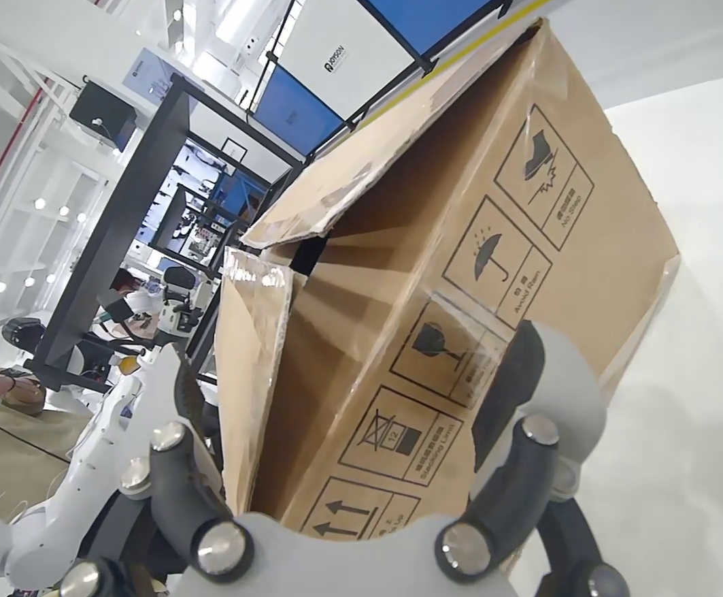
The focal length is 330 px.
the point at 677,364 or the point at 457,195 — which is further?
the point at 677,364

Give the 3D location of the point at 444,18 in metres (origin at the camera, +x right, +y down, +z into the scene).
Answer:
(0.556, -1.894, 2.241)

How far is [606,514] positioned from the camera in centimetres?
16.1

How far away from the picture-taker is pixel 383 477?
13.0 centimetres

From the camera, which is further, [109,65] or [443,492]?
[109,65]

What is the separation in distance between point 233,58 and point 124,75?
70.16 inches

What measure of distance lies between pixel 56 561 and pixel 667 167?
0.900 meters

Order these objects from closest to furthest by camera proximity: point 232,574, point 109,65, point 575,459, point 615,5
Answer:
point 232,574, point 575,459, point 615,5, point 109,65

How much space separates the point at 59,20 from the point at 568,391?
14.757 feet

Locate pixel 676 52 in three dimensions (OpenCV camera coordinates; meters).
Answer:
(0.999, -0.782, 0.979)

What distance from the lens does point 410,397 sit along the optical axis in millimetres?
128

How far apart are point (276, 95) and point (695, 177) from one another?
168.26 inches

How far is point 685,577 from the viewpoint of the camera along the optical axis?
0.126 m

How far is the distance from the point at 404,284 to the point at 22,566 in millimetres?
764

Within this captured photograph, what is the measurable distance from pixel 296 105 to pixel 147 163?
3.352m

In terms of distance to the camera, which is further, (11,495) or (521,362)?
(11,495)

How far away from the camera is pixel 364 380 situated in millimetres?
120

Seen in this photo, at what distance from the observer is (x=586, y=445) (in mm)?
77

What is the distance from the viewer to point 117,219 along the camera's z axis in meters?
0.823

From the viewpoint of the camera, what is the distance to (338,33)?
2.698m

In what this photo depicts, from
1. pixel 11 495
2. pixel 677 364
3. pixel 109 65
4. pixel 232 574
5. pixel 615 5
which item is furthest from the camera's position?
pixel 109 65

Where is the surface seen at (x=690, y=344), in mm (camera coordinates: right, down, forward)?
(172, 25, 165)

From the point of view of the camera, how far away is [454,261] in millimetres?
126
